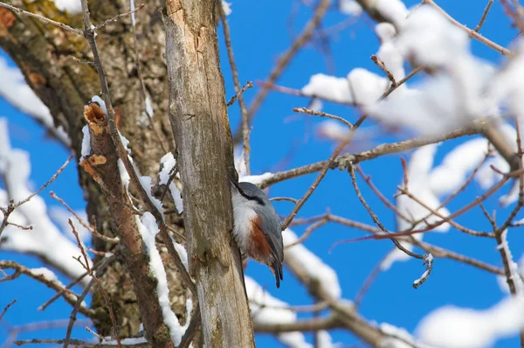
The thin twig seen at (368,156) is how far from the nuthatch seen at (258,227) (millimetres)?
~221 millimetres
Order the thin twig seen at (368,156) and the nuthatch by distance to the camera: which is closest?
The nuthatch
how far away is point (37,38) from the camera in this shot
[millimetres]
~1290 millimetres
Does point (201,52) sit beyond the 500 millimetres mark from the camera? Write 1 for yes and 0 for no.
1
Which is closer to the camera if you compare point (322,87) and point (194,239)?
Point (194,239)
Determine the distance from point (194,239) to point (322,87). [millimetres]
~550 millimetres
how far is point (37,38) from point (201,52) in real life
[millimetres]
~510 millimetres
